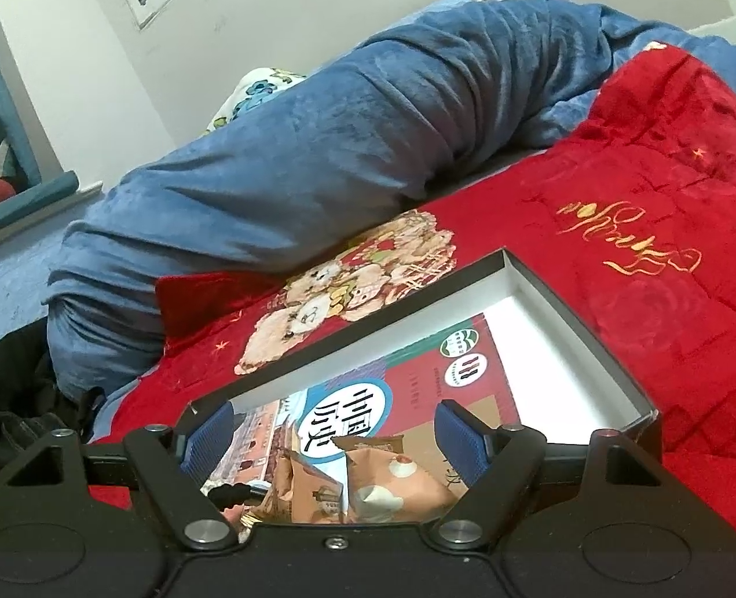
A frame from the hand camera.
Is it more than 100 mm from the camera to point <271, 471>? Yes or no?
Yes
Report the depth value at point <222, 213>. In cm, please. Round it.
The depth is 66 cm.
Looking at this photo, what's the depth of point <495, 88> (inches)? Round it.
24 in, roughly.
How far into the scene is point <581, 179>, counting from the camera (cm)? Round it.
About 45 cm.
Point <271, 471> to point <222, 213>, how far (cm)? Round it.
Estimated: 48 cm.
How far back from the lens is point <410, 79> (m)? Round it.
It's 0.59 m away.
